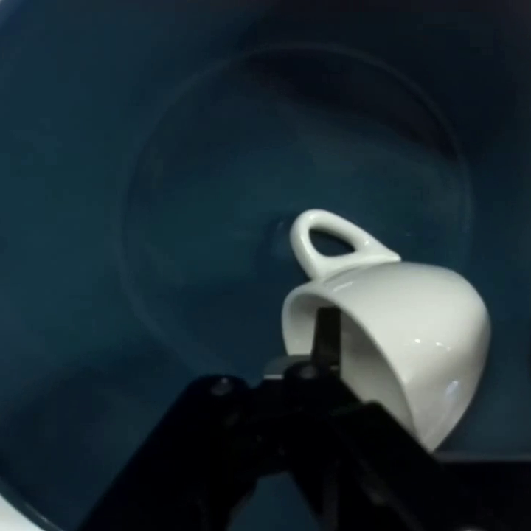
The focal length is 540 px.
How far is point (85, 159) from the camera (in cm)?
13.7
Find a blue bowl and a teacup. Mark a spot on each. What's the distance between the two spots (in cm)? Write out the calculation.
Blue bowl: at (200, 148), depth ~ 16.3 cm
Teacup: at (436, 318), depth ~ 15.5 cm
Offset across the image ~ 8.6 cm
Depth offset = 16.3 - 15.5 = 0.8 cm
Distance = sqrt(offset across the image**2 + depth offset**2) = sqrt(8.6**2 + 0.8**2) = 8.6 cm
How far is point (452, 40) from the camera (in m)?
0.144
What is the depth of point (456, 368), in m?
0.156
